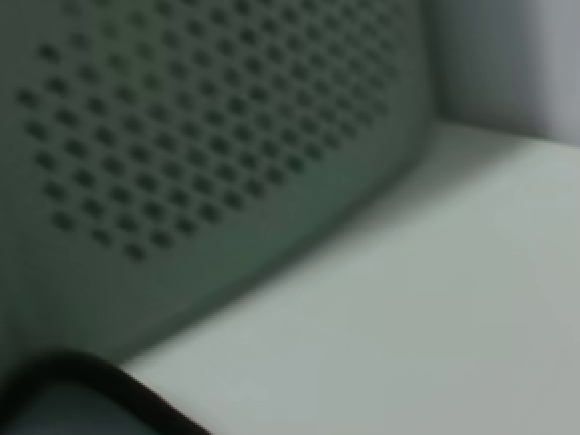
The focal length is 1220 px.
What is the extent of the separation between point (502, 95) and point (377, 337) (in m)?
0.154

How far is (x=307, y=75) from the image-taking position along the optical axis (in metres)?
0.430

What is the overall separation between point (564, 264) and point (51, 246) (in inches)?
6.65

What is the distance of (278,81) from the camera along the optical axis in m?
0.422

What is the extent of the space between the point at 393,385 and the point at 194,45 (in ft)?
0.408

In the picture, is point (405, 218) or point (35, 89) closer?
point (35, 89)

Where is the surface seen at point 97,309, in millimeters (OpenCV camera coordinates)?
(-62, 30, 393)

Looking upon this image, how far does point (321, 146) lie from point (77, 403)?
0.436 ft

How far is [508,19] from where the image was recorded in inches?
18.86

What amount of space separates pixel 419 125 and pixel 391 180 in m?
0.027

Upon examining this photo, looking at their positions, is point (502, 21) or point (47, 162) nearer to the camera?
point (47, 162)

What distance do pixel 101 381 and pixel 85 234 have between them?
46 mm

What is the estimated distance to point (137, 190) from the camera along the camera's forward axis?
1.278 ft

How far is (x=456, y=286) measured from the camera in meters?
0.408

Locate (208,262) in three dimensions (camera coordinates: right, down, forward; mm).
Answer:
(-28, 16, 418)

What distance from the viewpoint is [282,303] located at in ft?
1.371

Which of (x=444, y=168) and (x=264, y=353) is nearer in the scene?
(x=264, y=353)

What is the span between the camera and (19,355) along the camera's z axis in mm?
385

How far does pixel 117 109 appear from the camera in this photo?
376 mm

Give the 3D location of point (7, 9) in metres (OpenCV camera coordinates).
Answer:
(-0.080, -0.059, 0.343)

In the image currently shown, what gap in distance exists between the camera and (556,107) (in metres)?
0.483
